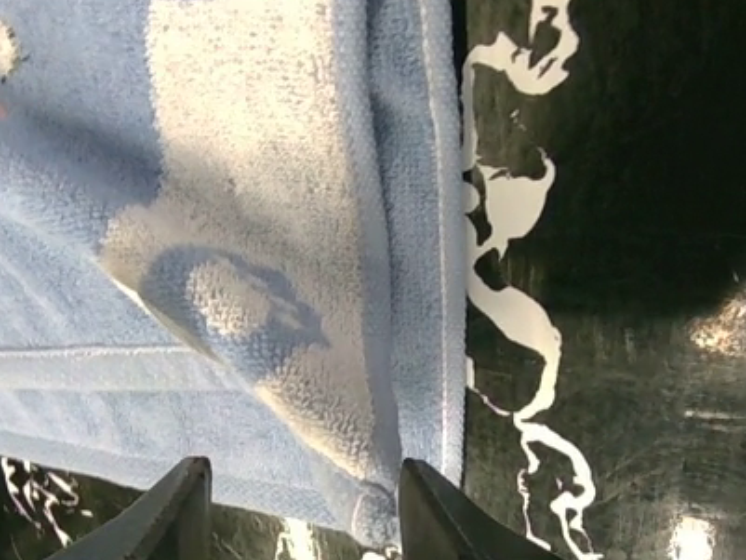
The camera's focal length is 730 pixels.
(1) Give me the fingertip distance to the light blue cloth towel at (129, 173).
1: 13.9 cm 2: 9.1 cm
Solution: 2
